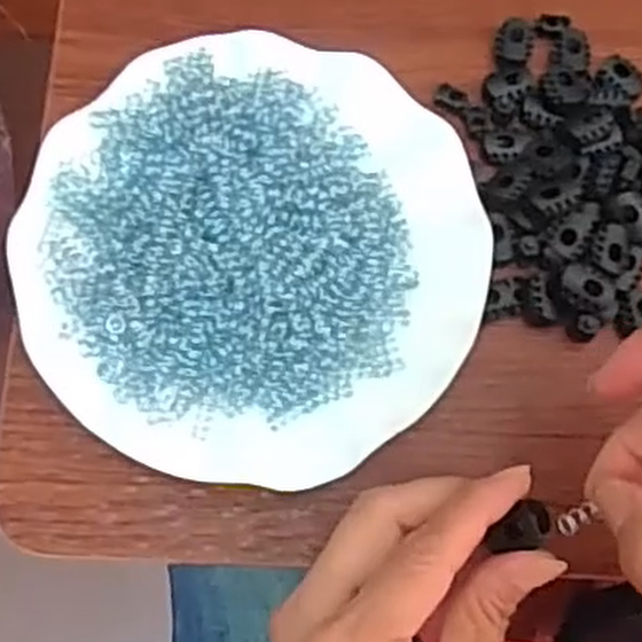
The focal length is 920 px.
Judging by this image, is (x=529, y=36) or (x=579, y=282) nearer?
(x=579, y=282)

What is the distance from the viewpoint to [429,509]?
11.73 inches

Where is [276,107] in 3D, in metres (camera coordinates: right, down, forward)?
(-0.018, -0.089, 0.382)

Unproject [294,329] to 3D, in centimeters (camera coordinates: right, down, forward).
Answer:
(-1.0, 0.3, 35.4)

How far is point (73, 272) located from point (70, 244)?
1.1cm

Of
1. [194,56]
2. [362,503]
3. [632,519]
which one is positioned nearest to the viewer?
[632,519]

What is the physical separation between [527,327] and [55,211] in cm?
19.9

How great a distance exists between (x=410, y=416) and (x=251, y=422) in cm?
6.1

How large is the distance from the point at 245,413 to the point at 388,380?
0.185 feet

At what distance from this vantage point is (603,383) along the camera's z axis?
0.296 meters

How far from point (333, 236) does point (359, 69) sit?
80mm

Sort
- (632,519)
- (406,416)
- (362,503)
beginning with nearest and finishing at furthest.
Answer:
(632,519) → (362,503) → (406,416)

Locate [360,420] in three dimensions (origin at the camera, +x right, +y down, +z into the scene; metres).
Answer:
(0.015, 0.038, 0.349)

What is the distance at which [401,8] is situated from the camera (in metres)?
0.437

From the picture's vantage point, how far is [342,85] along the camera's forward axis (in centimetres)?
38.8

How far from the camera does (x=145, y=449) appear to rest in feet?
1.116

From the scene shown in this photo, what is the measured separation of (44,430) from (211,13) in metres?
0.210

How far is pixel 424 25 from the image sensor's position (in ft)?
1.416

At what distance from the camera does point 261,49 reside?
38.9 centimetres

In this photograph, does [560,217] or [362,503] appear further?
[560,217]

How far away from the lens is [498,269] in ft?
1.262

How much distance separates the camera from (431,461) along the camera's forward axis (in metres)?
0.370

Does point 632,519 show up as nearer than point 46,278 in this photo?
Yes
